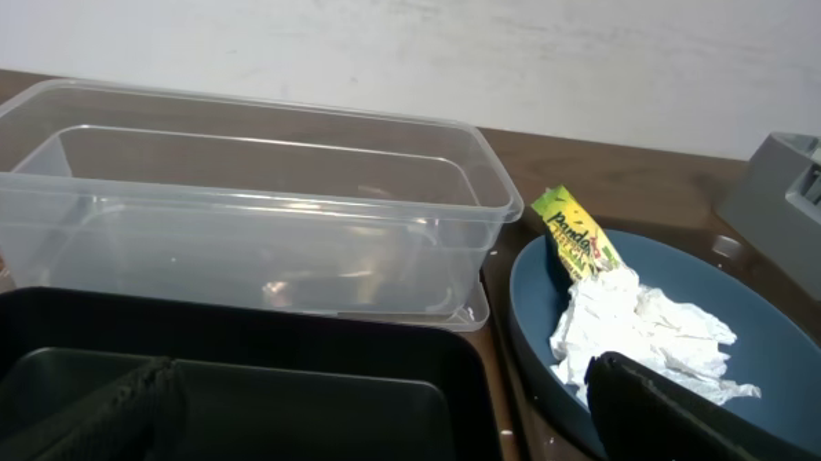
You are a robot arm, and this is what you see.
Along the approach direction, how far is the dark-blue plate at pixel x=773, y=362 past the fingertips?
0.152 m

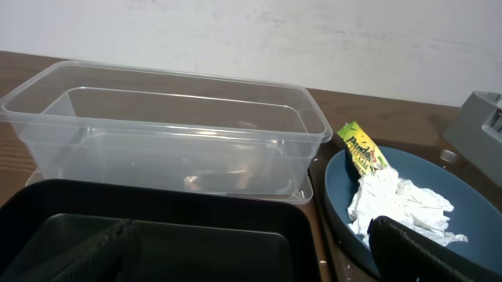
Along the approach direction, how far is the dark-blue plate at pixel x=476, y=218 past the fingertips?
0.155 m

